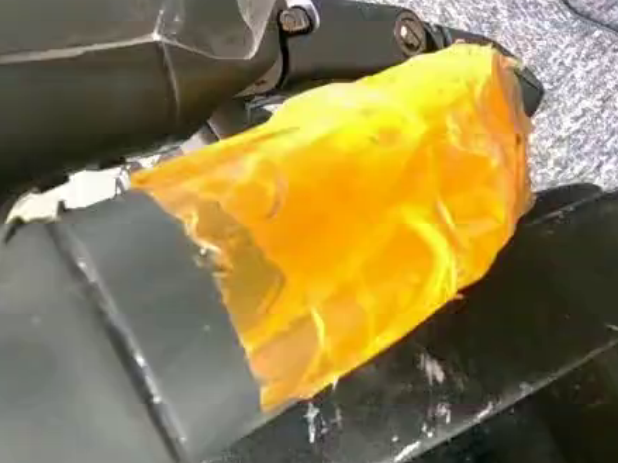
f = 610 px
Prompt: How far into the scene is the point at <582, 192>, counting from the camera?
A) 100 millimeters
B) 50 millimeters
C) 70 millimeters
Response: C

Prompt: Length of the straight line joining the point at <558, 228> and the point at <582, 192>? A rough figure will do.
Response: 10 millimeters

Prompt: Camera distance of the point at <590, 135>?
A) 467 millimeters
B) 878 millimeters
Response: A

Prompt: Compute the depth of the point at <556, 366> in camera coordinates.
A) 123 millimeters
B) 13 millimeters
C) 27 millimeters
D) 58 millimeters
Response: D

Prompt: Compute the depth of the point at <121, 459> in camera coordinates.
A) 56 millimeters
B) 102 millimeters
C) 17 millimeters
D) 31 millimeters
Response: A

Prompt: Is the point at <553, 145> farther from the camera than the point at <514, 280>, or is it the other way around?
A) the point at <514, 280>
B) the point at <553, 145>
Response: B

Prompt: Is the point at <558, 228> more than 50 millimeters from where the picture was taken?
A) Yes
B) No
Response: A

